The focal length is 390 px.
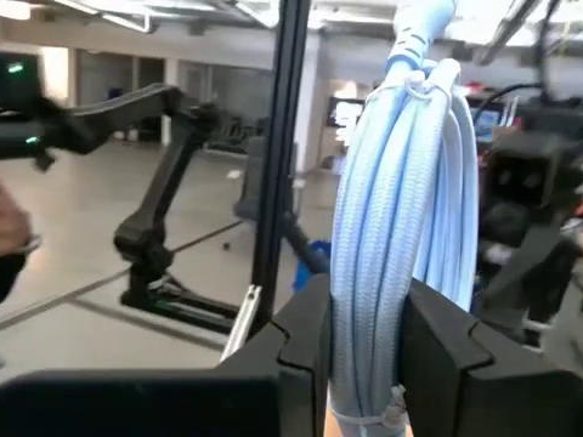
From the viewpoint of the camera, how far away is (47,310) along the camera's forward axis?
232.7 cm

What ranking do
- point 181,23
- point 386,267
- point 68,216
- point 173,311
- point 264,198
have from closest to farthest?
point 386,267 → point 264,198 → point 173,311 → point 68,216 → point 181,23

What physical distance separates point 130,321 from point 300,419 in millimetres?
2496

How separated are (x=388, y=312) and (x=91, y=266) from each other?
10.575ft

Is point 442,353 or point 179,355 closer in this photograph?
point 442,353

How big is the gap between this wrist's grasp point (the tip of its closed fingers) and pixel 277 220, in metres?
0.516

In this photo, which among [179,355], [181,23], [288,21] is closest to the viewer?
[288,21]

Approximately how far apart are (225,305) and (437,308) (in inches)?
28.68

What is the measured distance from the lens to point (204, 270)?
3.094 metres

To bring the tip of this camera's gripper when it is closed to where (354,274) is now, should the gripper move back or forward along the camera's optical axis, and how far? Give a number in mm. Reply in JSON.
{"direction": "back", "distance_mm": 21}

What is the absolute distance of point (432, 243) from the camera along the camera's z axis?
122 millimetres

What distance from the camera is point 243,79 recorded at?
4.903 meters

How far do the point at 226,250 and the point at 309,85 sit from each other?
7.746 feet

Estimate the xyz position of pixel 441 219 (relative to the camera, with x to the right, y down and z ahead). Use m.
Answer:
(0.048, 0.000, 0.122)

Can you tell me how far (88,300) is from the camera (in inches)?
97.37

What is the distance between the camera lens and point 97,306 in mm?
2408

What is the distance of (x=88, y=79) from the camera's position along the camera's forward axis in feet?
16.868

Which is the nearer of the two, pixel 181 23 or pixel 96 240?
pixel 96 240

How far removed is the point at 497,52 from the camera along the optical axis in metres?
4.033

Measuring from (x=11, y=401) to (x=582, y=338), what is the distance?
10.412ft

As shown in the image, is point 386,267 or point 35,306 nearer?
point 386,267

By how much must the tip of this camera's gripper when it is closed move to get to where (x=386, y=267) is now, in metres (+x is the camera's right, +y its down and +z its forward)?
(0.003, -0.008, -0.023)

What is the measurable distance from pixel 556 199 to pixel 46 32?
627.7 centimetres

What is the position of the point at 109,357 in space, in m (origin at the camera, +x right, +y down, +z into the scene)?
(-0.880, 0.677, 1.955)

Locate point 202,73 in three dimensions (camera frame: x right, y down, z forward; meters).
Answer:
(-1.104, -1.812, 4.972)

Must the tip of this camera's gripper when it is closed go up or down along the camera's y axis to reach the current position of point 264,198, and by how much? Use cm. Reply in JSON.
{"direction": "up", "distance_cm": 5.0}

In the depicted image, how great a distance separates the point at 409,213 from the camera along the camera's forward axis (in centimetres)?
8.5
